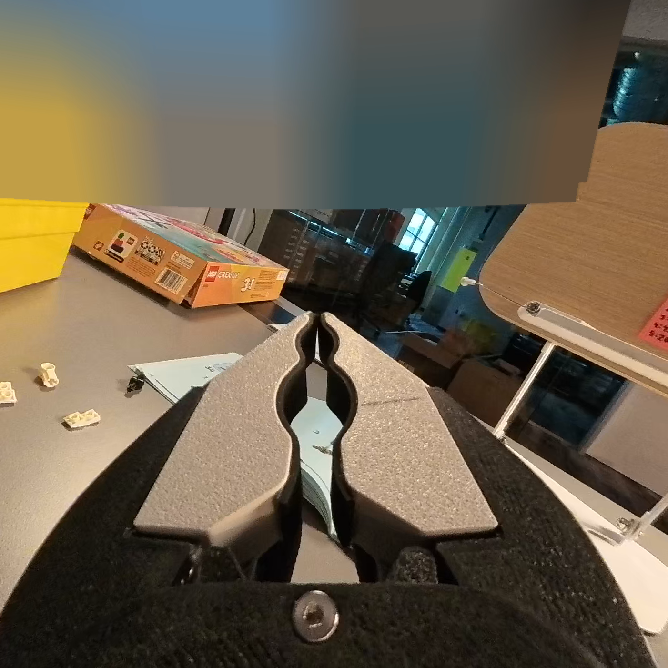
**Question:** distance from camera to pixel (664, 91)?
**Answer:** approx. 318.2 cm

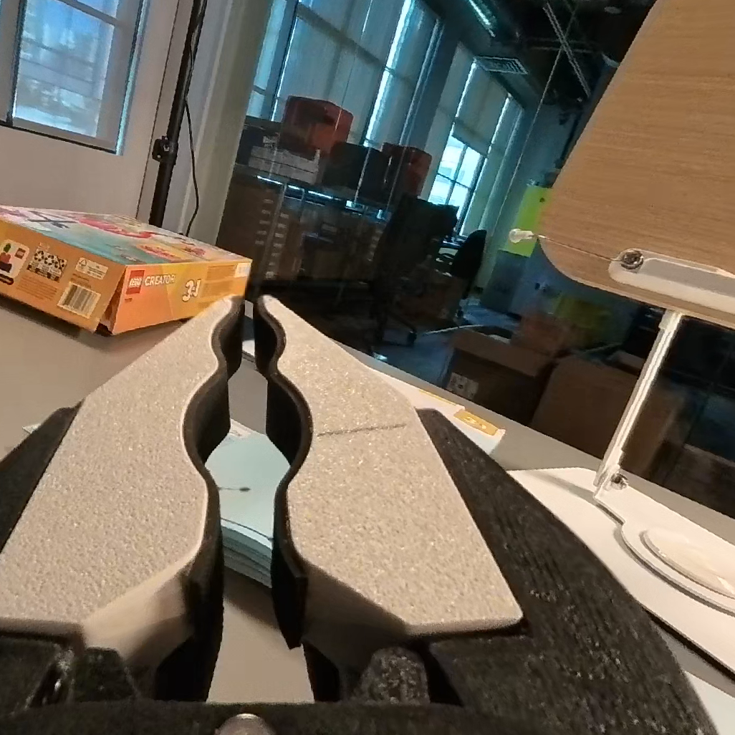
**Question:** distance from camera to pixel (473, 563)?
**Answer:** approx. 7.5 cm

